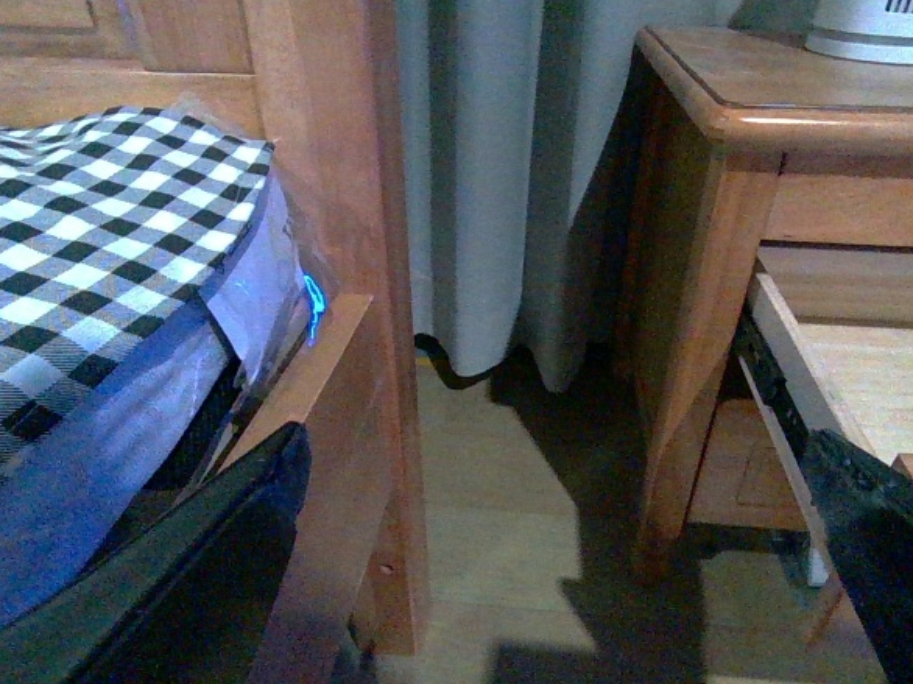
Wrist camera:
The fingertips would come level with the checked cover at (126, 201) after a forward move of 7 in.
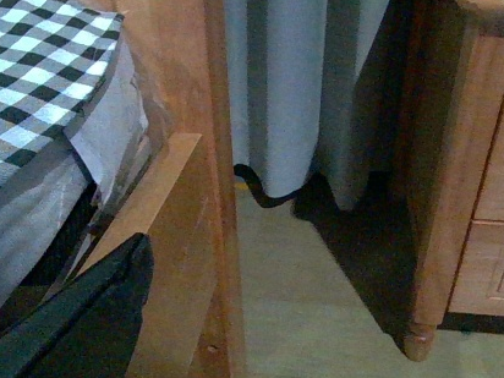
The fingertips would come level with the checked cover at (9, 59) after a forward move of 7 in.
